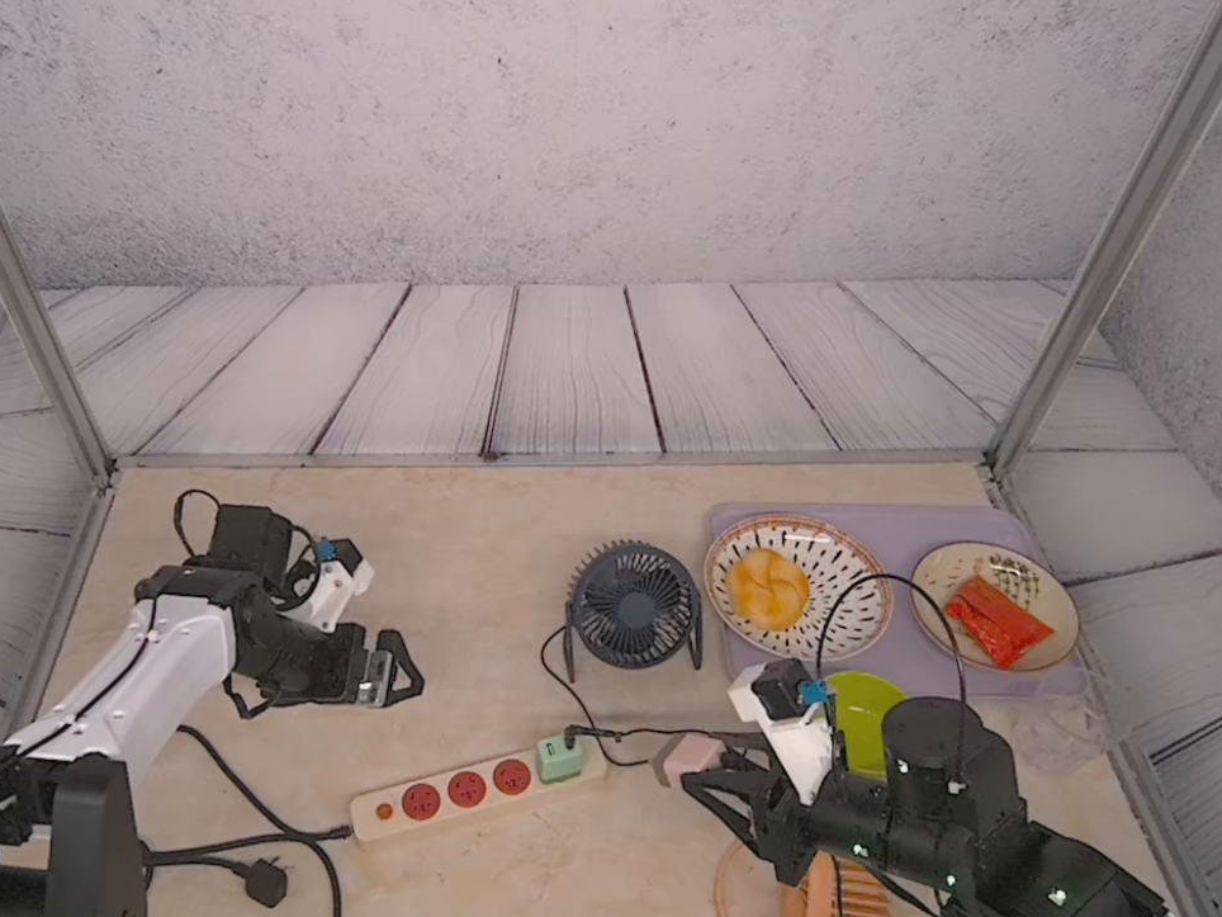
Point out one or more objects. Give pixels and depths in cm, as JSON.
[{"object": "dark grey desk fan", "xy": [644, 578], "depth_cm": 97.0}, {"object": "lilac plastic tray", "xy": [905, 535], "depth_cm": 112.0}, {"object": "knotted bread roll", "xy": [768, 590], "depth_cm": 104.9}, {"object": "red snack packet", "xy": [979, 611], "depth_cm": 104.5}]
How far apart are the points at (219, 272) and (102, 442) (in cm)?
32.5
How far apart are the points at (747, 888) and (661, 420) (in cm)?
59.1
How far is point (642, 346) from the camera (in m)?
1.146
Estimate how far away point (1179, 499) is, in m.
0.957
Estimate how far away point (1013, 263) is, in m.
1.059
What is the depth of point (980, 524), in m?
1.149
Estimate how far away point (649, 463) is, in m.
1.250
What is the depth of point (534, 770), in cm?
91.4
